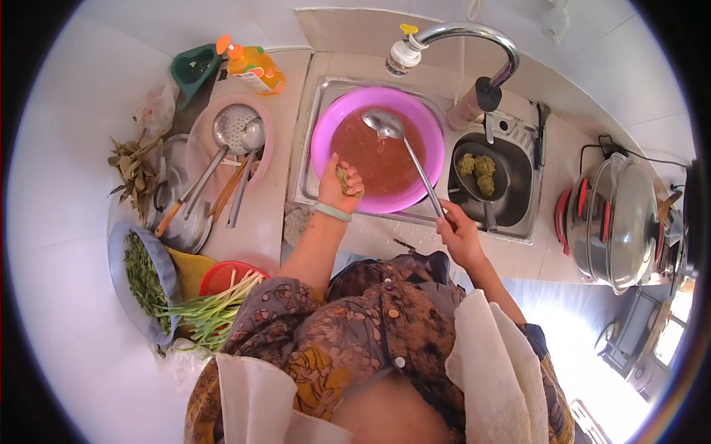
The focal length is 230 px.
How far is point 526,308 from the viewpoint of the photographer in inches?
42.66

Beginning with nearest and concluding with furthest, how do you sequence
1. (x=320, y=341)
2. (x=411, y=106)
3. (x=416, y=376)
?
(x=416, y=376) < (x=320, y=341) < (x=411, y=106)

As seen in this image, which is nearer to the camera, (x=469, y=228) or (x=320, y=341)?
(x=320, y=341)

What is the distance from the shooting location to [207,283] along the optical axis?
59.3 cm

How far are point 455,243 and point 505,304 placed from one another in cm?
15.3

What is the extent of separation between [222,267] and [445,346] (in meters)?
0.642

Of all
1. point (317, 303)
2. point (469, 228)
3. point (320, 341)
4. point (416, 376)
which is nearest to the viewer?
point (416, 376)

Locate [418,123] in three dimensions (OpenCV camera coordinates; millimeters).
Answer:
(178, -254, 566)

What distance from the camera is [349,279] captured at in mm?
404

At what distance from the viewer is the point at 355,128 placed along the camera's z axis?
62.5cm

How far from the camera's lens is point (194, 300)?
53.4cm

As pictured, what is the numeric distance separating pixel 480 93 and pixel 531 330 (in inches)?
16.94

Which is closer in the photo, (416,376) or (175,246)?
(416,376)

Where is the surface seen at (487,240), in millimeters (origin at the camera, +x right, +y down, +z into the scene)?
(374, 67, 554)

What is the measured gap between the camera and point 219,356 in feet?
0.443

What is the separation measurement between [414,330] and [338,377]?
3.70 inches

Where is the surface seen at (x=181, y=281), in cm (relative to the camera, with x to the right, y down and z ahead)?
(-62.1, 23.5, 62.6)

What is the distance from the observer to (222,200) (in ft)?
1.608

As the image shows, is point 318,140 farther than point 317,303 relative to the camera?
Yes

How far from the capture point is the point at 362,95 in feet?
1.876

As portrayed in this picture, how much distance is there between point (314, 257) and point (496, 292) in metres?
0.327

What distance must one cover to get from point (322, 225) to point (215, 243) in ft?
1.486

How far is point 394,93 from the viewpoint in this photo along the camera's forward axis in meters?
0.557
